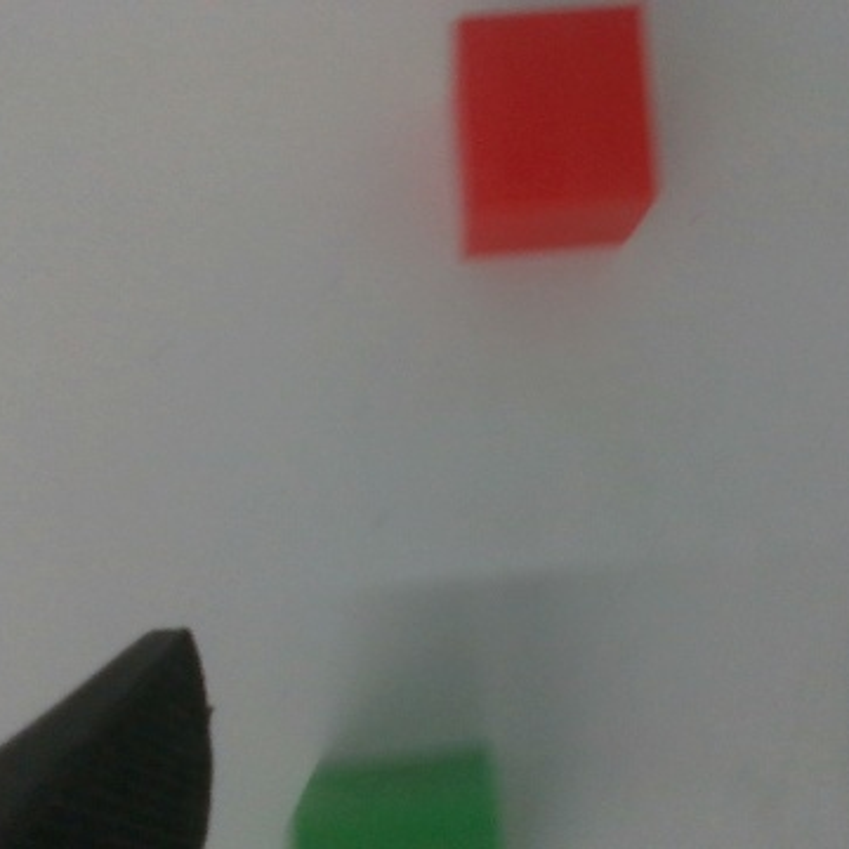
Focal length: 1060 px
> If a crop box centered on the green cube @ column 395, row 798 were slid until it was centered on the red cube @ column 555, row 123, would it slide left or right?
right
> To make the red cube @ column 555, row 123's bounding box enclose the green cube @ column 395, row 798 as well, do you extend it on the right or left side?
left
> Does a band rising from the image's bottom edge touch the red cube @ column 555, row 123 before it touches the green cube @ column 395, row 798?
no
